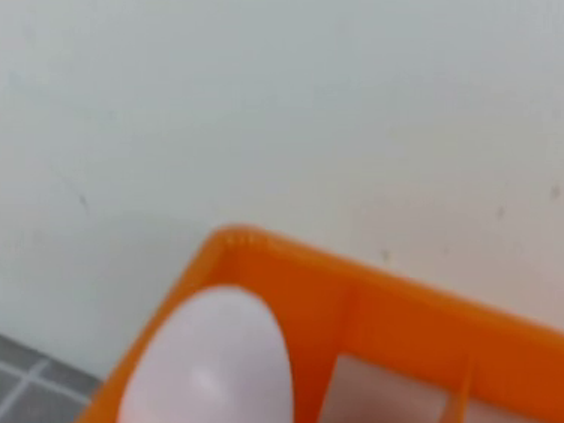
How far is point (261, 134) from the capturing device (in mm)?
273

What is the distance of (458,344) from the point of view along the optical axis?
0.235 metres

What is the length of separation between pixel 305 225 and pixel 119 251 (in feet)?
0.235

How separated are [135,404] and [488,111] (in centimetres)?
12.3

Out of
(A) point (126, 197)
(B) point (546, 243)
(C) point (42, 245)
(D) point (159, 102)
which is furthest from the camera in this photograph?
(C) point (42, 245)

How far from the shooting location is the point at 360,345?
0.802ft

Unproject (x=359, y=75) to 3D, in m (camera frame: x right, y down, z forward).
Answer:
(0.021, -0.037, 0.253)

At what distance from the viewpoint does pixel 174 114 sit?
0.921ft

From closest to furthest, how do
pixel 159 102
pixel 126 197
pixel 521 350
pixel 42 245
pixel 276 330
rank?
pixel 276 330
pixel 521 350
pixel 159 102
pixel 126 197
pixel 42 245

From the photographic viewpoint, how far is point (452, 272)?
0.896 ft

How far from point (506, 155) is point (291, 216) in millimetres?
70

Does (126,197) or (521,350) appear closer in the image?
(521,350)

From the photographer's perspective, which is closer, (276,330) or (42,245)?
(276,330)

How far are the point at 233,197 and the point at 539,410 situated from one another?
0.373 ft

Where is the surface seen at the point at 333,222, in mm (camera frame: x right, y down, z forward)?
(16, 3, 279)

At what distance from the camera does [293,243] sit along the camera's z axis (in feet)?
0.778

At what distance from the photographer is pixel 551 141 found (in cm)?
24.3

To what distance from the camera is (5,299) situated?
34.7cm

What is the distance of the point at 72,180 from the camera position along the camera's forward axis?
0.307 meters

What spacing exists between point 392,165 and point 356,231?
2.6 centimetres

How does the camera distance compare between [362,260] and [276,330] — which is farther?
[362,260]

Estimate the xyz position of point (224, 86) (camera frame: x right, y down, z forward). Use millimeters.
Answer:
(-17, -36, 270)

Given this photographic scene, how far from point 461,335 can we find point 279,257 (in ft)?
0.169
